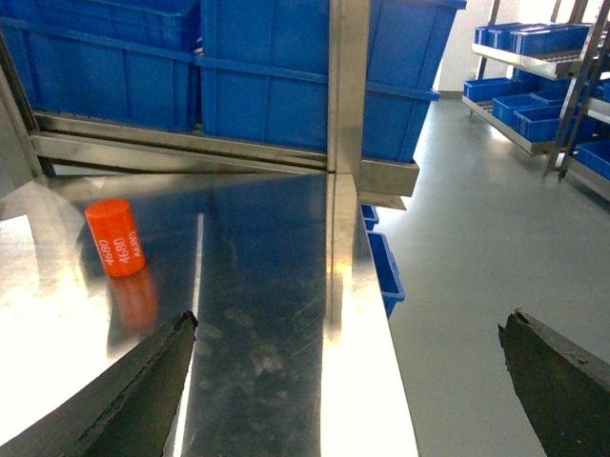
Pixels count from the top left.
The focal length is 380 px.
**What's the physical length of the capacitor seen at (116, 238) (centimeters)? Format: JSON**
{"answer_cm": 9.2}

